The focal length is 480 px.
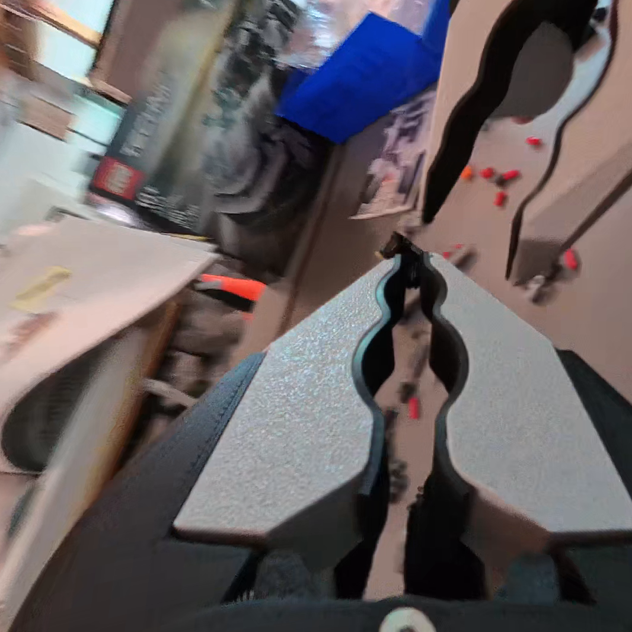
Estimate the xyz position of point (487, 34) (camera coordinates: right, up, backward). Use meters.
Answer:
(0.052, 0.085, -0.134)

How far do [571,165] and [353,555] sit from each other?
28.0 centimetres

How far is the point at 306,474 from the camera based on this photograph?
0.07 metres

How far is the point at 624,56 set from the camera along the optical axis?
104 mm

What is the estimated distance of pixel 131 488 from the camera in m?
0.08

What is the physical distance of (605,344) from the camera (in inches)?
8.17

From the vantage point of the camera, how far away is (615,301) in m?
0.21

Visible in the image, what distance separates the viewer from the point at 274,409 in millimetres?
85

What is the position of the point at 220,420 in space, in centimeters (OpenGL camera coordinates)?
(-1.4, -1.7, -8.5)

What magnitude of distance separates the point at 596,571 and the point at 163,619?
51 mm

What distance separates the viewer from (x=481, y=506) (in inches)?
2.52

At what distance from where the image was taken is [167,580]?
0.208 feet

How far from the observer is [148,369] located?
1.419 feet

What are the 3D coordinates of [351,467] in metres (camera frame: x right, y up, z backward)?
(0.006, -0.023, -0.073)
